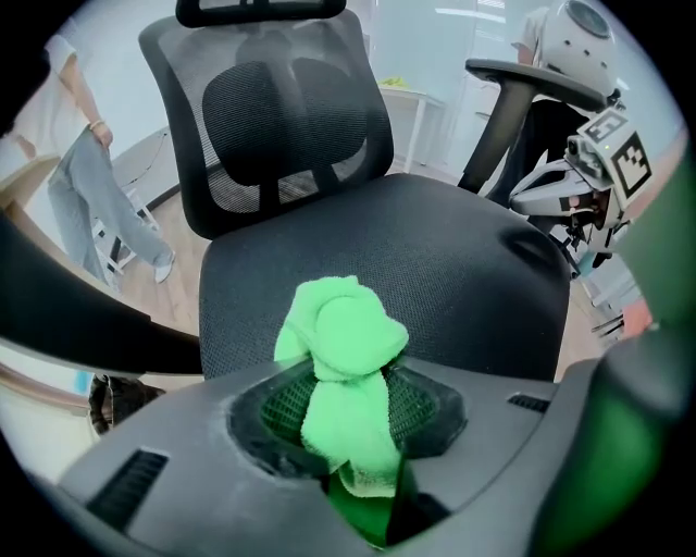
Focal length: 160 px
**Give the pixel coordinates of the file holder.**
I don't see the file holder anywhere in the frame.

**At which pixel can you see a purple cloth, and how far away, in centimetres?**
I can't find the purple cloth in this picture.

